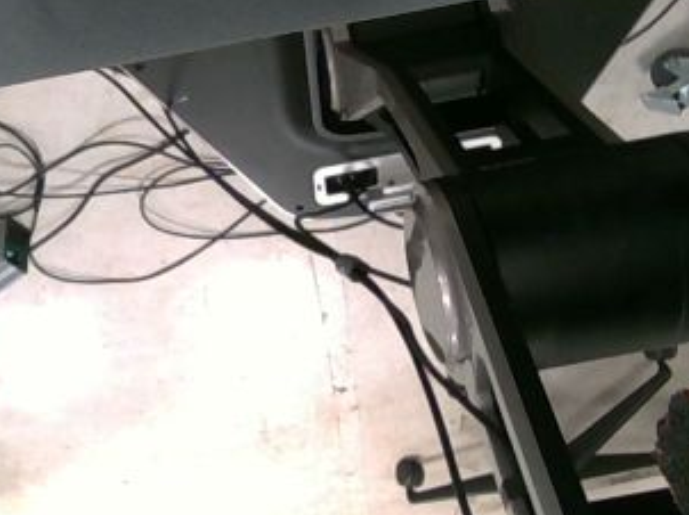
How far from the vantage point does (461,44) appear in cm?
78.5

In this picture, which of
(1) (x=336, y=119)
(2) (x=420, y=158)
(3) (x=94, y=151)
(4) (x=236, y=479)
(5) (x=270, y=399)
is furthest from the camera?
(4) (x=236, y=479)

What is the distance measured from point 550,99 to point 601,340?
0.227 metres

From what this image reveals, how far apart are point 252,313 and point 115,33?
1404 mm

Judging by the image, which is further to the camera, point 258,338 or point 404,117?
point 258,338

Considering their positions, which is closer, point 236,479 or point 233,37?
point 233,37

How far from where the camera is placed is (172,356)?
1.620 meters

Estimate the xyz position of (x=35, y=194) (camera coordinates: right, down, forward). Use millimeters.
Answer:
(-465, -94, 1287)

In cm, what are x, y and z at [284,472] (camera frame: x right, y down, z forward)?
(-13.7, 47.1, 197.8)

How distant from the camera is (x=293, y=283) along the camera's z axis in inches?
60.75

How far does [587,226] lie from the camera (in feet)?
1.632

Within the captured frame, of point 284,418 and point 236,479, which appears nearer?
point 284,418

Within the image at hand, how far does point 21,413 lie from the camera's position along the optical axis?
1655mm

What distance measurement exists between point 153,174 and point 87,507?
3.190 ft

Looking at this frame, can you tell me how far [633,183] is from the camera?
509 mm

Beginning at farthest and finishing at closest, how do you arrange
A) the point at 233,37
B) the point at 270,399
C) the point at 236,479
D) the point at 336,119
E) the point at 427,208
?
1. the point at 236,479
2. the point at 270,399
3. the point at 336,119
4. the point at 427,208
5. the point at 233,37

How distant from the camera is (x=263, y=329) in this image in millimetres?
1616

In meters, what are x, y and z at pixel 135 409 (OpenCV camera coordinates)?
(-0.407, 0.296, 1.711)

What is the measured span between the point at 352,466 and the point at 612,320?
5.158 feet

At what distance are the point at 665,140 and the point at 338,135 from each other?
0.444 metres

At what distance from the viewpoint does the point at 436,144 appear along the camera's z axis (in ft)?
2.053

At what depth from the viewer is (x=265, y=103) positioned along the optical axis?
35.04 inches

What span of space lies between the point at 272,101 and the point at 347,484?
4.455 ft
